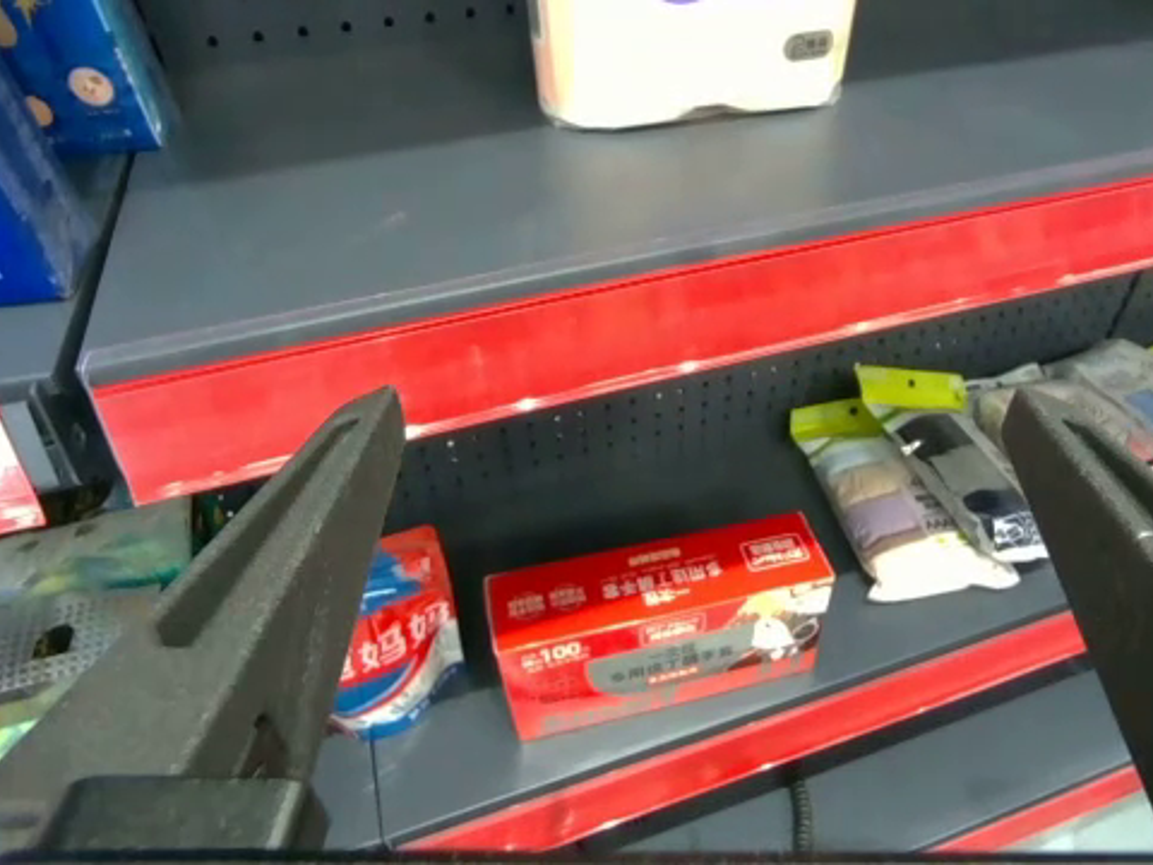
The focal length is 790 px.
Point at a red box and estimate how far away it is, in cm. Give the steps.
Location: (647, 625)
Endpoints: (498, 659), (830, 590)
Span in the image = √((830 - 498)² + (659 - 590)²) = 339 px
Actual span ≈ 22.9 cm
Distance = focal length · actual span / span in the image = 790 · 22.9 / 339 = 53.4 cm
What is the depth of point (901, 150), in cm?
35.1
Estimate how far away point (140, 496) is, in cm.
25.4
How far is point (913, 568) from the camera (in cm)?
65.5
